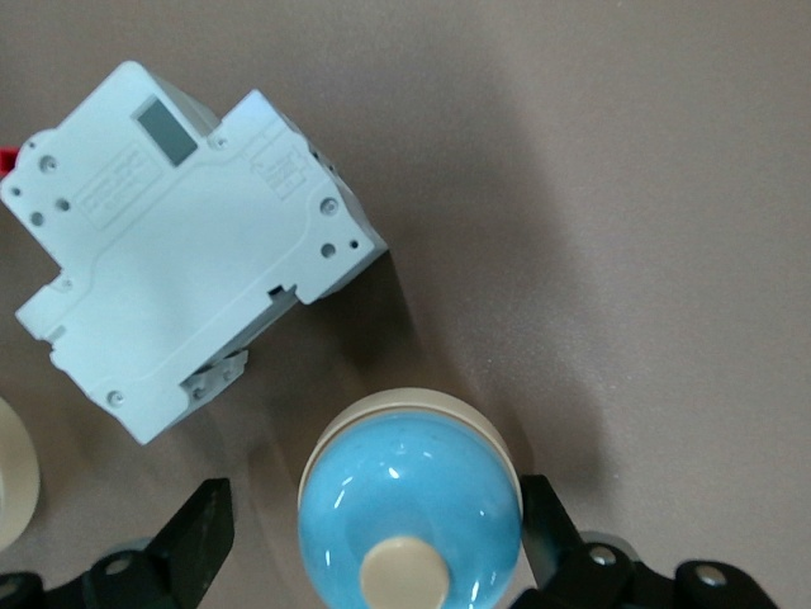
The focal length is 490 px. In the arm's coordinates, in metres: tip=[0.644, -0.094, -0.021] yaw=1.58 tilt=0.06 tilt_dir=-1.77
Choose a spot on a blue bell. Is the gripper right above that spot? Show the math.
Blue bell: pixel (408, 510)
Spot straight below the gripper: (376, 485)
Offset right in the image ≈ 0.013 m
Offset up in the image ≈ 0.019 m (as if seen from straight overhead; perspective puts the point's pixel below the landing spot)
Image right, in the arm's axes = (cos(yaw), sin(yaw)) = (cos(1.58), sin(1.58)) = (-0.009, 1.000)
Image up, in the arm's axes = (-sin(yaw), cos(yaw)) = (-1.000, -0.009)
Move = offset right × image right + offset up × image up = 0.013 × (-0.009, 1.000) + 0.019 × (-1.000, -0.009) = (-0.019, 0.013) m
New position = tip + move = (0.644, -0.094) + (-0.019, 0.013) = (0.625, -0.081) m
Distance to move = √((-0.019)² + 0.013²) = 0.023 m
Lined up (within 0.02 m)? 0.023 ≥ 0.02, so no
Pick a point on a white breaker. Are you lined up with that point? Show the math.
White breaker: pixel (178, 242)
Spot straight below the gripper: (376, 485)
Offset right in the image ≈ -0.037 m
Offset up in the image ≈ 0.079 m
Image right, in the arm's axes = (cos(yaw), sin(yaw)) = (cos(1.58), sin(1.58)) = (-0.009, 1.000)
Image up, in the arm's axes = (-sin(yaw), cos(yaw)) = (-1.000, -0.009)
Move = offset right × image right + offset up × image up = -0.037 × (-0.009, 1.000) + 0.079 × (-1.000, -0.009) = (-0.079, -0.038) m
New position = tip + move = (0.644, -0.094) + (-0.079, -0.038) = (0.565, -0.132) m
Distance to move = √((-0.079)² + (-0.038)²) = 0.088 m
Lined up (within 0.02 m)? 0.088 ≥ 0.02, so no
